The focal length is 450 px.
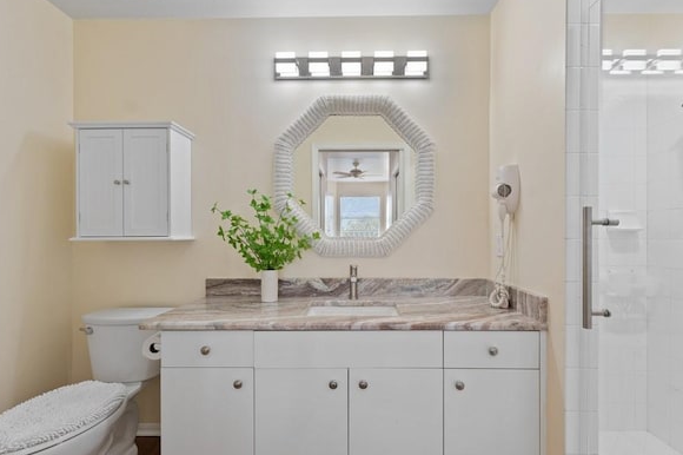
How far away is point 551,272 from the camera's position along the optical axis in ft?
5.63

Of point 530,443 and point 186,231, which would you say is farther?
point 186,231

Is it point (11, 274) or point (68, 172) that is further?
point (68, 172)

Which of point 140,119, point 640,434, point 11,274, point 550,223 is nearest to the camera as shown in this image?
point 640,434

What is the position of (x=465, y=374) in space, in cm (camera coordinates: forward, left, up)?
(182, -51, -60)

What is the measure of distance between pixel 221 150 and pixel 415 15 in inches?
51.4

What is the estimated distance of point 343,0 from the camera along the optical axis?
7.75 feet

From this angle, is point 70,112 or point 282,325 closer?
point 282,325

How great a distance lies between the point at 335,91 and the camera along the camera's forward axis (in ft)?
8.31

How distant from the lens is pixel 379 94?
98.8 inches

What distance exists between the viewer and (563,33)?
1629mm

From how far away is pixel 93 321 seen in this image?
90.1 inches

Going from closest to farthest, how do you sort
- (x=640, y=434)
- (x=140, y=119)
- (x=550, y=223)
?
(x=640, y=434) → (x=550, y=223) → (x=140, y=119)

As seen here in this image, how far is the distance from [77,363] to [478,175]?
98.5 inches

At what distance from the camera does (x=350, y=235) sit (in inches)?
99.3

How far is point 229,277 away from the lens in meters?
2.56

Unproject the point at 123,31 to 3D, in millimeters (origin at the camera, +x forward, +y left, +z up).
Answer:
(2601, 1224, 1100)

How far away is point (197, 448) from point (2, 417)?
2.57ft

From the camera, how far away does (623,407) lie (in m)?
1.43

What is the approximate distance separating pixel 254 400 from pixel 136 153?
135cm

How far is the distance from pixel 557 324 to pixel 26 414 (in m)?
2.15

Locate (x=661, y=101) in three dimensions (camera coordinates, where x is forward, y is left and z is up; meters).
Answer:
(1.30, -0.93, 0.36)

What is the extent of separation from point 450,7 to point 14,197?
2385 millimetres
